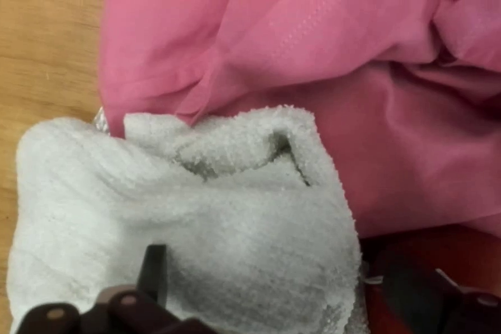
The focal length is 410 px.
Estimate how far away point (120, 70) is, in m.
0.19
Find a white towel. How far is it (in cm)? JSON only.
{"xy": [221, 188], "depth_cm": 16.4}
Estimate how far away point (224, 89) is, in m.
0.17
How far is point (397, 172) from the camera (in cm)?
17.1
